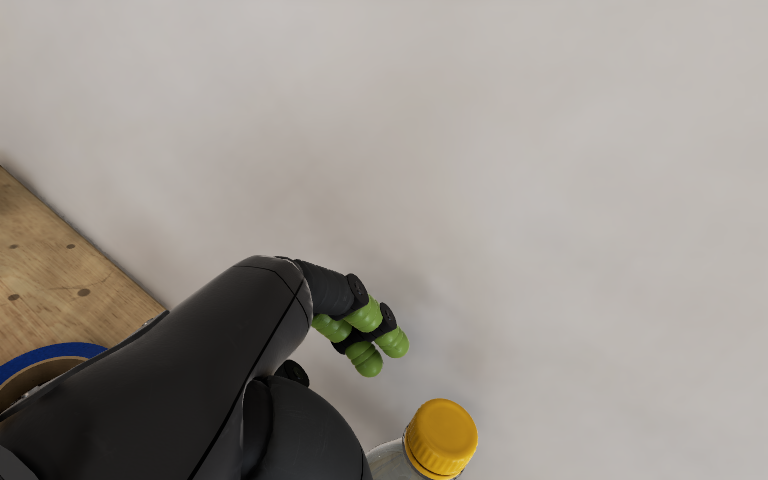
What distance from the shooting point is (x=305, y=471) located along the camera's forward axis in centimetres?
9.0

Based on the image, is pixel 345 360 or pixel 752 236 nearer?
pixel 752 236

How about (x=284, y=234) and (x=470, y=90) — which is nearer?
(x=470, y=90)

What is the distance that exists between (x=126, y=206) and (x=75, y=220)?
156 mm

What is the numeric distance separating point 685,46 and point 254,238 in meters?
0.278

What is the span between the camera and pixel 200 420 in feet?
0.246

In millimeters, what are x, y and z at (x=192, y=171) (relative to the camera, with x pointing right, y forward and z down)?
(-152, 331, -54)

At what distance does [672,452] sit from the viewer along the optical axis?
0.201 m

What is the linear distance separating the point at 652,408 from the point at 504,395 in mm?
75

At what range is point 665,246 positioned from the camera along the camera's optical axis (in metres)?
0.166

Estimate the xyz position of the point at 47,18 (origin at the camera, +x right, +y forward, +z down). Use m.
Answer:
(-0.289, 0.358, -0.190)

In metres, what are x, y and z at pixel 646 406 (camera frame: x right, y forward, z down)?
(0.125, 0.198, 0.079)

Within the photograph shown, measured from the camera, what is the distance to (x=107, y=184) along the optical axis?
42.6 centimetres

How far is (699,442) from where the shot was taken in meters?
0.191

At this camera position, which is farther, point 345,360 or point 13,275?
point 13,275

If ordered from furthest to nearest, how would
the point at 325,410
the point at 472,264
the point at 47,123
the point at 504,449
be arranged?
the point at 47,123, the point at 504,449, the point at 472,264, the point at 325,410

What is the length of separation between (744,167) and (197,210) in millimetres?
349

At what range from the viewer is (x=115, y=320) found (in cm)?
43.7

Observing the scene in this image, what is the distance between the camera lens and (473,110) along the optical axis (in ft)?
0.613

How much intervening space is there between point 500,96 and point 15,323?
493 mm

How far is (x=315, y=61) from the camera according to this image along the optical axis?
0.732 feet

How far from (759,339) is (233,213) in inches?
12.34

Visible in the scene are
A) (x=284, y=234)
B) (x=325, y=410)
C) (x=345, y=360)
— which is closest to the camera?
(x=325, y=410)
